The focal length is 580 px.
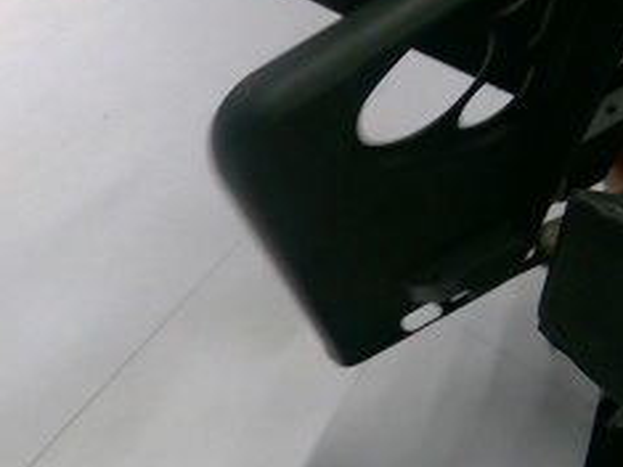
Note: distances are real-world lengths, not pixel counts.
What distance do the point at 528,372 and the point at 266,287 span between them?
0.145 m

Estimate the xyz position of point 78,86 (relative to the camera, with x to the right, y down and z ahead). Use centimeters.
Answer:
(-15.6, -9.9, 37.0)

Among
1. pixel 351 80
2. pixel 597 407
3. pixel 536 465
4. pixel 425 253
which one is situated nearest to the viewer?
pixel 351 80

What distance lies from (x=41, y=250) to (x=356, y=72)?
21.7cm

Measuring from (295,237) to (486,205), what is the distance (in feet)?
0.205

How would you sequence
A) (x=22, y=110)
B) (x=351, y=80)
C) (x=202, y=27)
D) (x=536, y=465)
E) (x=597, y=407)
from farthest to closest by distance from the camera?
(x=202, y=27) > (x=22, y=110) > (x=597, y=407) > (x=536, y=465) > (x=351, y=80)

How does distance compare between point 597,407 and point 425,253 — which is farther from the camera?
point 597,407

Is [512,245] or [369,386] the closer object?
[512,245]

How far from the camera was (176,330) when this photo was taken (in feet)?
0.895

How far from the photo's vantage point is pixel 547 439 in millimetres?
296

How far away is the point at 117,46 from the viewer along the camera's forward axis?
0.409m

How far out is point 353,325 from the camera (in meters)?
0.188

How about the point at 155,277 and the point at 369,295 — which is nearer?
the point at 369,295

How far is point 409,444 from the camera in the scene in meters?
0.271

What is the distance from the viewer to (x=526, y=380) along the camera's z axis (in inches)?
12.45

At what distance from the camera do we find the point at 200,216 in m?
0.325

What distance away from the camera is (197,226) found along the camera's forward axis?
0.320 meters

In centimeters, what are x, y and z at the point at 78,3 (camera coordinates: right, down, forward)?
(-18.2, -18.0, 43.2)

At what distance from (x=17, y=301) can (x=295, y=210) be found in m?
0.184

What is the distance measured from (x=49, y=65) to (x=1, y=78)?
1.34 inches

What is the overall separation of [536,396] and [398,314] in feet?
0.501

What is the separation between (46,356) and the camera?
0.798ft

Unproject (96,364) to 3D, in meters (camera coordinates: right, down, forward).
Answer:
(-0.098, 0.060, 0.249)
